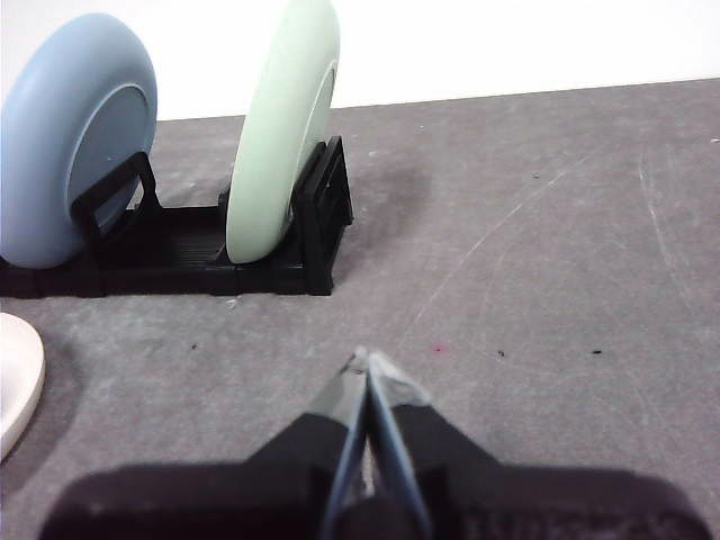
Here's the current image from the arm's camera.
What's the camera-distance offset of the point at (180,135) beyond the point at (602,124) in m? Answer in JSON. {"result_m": 0.141}
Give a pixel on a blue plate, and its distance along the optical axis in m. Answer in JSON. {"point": [73, 135], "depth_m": 0.325}
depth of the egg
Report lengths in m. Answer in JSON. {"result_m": null}
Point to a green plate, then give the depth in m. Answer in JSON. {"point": [281, 124], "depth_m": 0.276}
